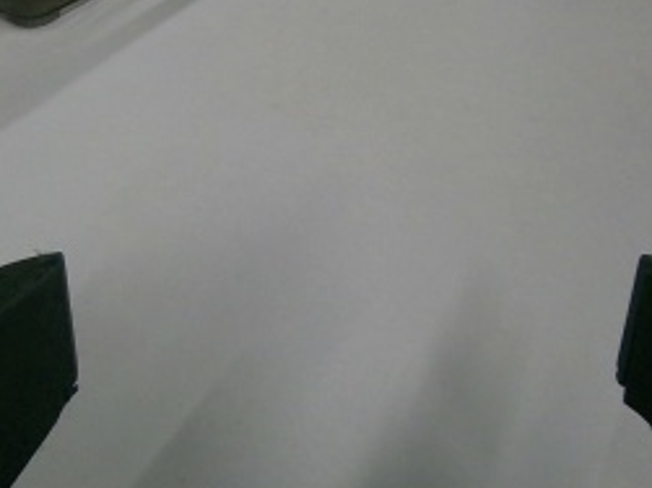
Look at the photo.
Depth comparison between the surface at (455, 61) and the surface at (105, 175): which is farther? The surface at (455, 61).
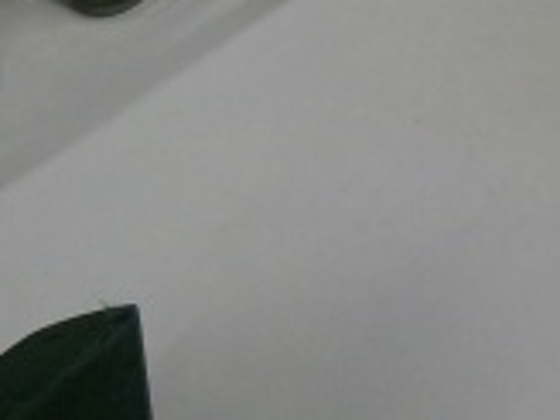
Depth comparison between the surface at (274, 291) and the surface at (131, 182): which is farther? The surface at (131, 182).
